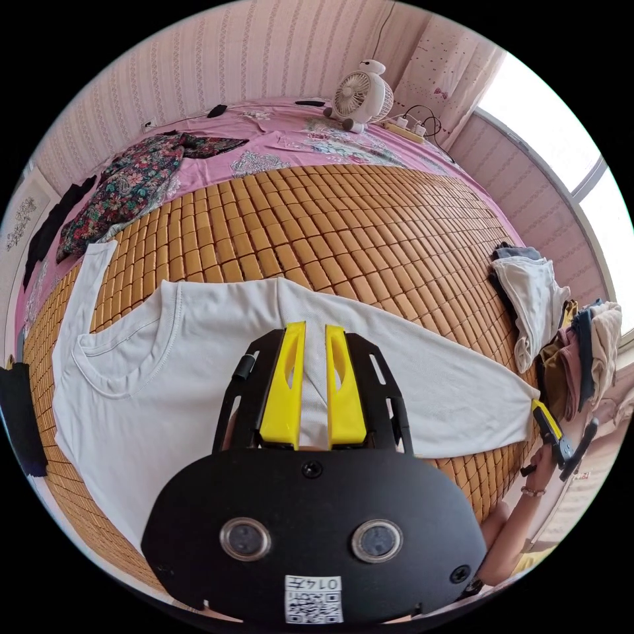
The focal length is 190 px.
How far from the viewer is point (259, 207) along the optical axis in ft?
0.766

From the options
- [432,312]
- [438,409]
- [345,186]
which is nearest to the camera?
[438,409]

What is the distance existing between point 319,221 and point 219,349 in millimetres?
209

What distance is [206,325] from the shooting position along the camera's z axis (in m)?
0.167

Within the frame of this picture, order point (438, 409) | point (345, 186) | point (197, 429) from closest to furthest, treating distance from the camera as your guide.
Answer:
point (197, 429), point (438, 409), point (345, 186)

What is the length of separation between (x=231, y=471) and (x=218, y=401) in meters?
0.134

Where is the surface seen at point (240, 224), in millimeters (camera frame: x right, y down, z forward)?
(-109, -135, 220)

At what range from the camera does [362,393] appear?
0.076 metres

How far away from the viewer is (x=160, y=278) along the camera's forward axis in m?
0.180

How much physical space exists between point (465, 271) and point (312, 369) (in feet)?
1.045

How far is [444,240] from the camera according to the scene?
28.2 cm

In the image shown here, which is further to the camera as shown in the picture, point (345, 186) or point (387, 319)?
point (345, 186)

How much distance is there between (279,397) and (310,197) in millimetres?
296

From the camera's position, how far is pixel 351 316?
0.199 metres

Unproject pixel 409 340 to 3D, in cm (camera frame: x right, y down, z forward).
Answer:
(10.7, 2.1, 20.6)

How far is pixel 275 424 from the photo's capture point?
6.3cm

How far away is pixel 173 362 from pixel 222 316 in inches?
2.93

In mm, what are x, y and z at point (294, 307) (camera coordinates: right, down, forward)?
(-25, -15, 182)

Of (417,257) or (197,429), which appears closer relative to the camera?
(197,429)

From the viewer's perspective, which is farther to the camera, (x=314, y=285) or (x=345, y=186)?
(x=345, y=186)

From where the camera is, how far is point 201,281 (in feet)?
0.616

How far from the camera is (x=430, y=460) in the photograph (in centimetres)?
16.7

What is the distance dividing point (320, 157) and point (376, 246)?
275 millimetres
